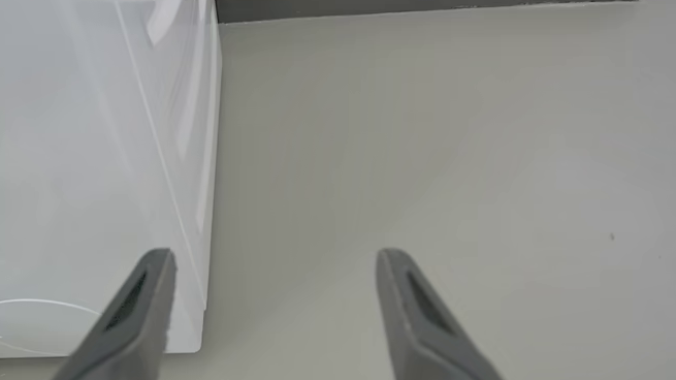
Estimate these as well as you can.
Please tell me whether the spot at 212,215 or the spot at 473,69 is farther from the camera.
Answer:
the spot at 473,69
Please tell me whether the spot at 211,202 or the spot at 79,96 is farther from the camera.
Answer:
the spot at 211,202
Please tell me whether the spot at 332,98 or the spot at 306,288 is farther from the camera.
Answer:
the spot at 332,98
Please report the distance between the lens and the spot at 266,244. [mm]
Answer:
approx. 563 millimetres
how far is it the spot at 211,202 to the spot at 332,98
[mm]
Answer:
approx. 256 millimetres
